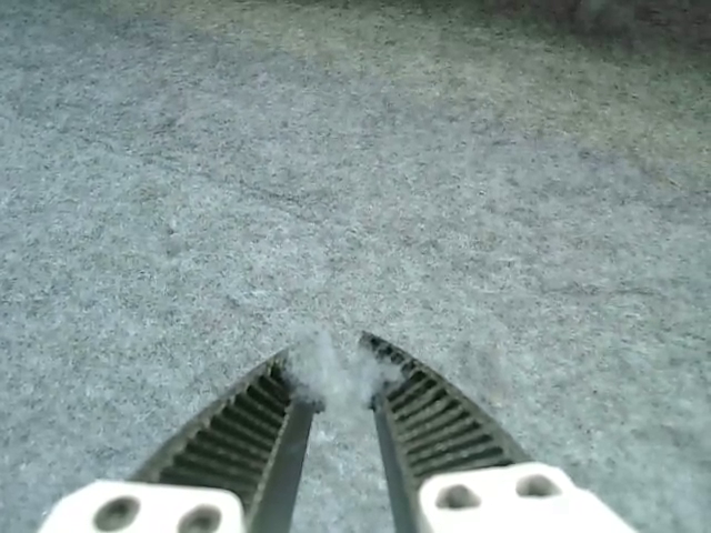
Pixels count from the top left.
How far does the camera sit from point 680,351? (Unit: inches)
It's roughly 8.2 inches from the lens.
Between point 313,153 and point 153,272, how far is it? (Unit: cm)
Around 10.2 centimetres, point to point.
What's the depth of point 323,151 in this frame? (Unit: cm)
About 27.1 centimetres.
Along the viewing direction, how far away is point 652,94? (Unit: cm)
28.8 centimetres or so.
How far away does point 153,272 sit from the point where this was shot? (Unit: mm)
Looks like 234 millimetres.
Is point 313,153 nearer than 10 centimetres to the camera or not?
no
